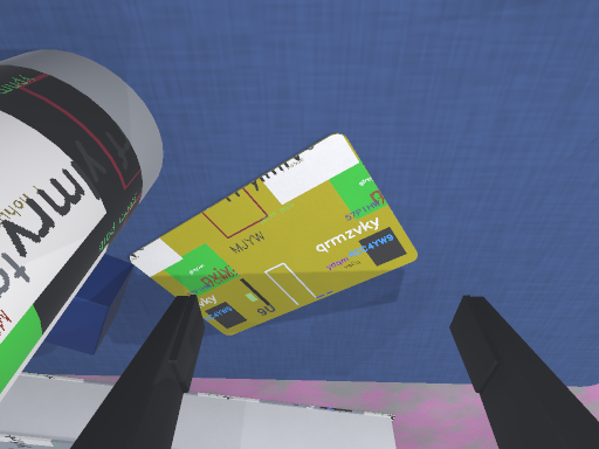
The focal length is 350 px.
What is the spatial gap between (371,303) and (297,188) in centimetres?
5.9

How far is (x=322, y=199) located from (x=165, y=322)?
57 millimetres

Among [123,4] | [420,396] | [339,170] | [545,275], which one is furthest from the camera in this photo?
[420,396]

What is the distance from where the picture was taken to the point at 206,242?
11.5 centimetres

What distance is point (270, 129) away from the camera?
3.59 inches

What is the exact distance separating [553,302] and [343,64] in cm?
11.8

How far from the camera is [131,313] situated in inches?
5.56

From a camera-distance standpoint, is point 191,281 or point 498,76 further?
point 191,281

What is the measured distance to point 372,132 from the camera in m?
0.091

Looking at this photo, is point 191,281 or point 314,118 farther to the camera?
point 191,281

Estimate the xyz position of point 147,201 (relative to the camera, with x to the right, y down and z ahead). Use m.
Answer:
(-0.047, -0.007, 0.107)

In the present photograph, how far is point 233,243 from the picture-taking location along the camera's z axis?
11.5 cm

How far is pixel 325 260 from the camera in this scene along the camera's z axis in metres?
0.118

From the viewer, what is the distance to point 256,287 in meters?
0.128

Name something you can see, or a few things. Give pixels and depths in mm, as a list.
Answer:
- card (282, 240): 114 mm

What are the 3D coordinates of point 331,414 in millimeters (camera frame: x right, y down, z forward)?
(17, 101, 184)

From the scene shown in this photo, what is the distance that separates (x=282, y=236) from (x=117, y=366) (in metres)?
0.117

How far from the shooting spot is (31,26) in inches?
3.08
